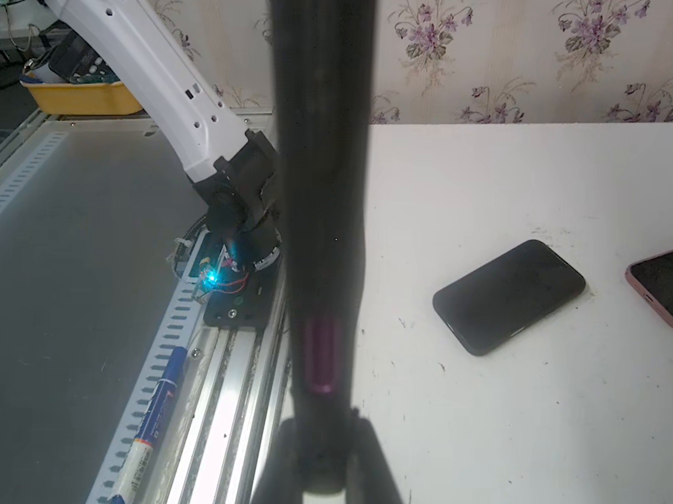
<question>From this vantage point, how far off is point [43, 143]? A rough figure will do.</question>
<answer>Approximately 0.71 m.</answer>
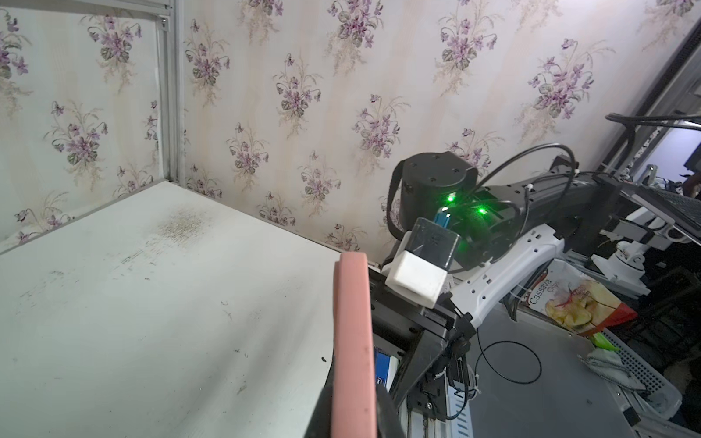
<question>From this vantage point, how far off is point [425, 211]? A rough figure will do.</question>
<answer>Approximately 0.29 m.</answer>
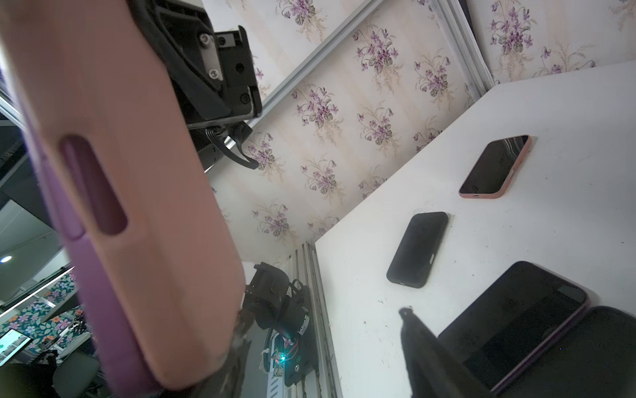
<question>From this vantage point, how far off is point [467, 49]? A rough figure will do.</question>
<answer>Approximately 0.65 m.</answer>
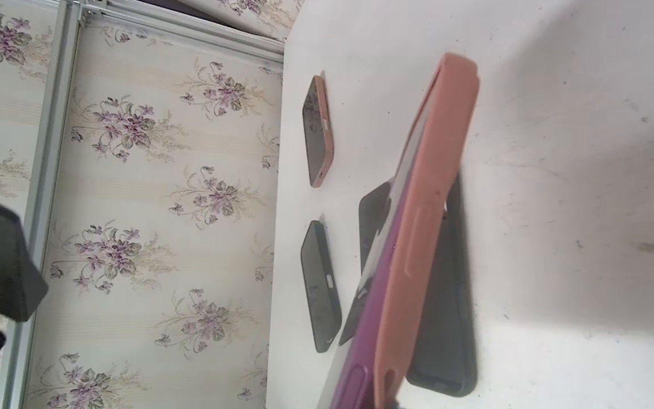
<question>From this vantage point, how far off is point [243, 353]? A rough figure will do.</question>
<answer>Approximately 0.79 m.</answer>
